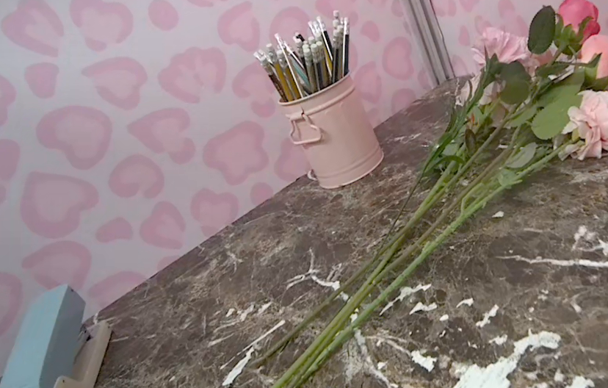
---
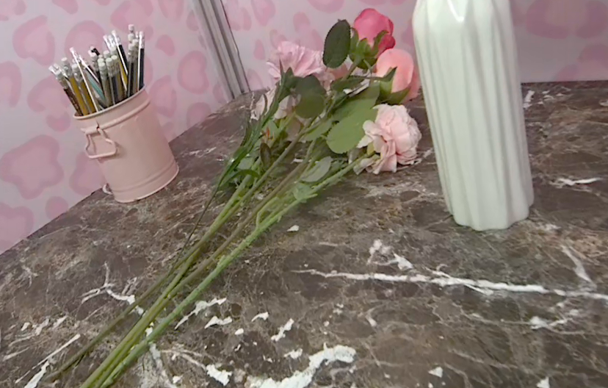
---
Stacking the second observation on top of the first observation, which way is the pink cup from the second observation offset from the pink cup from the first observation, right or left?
left

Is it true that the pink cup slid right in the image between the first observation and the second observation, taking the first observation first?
no

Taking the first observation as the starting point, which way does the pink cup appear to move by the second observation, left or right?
left

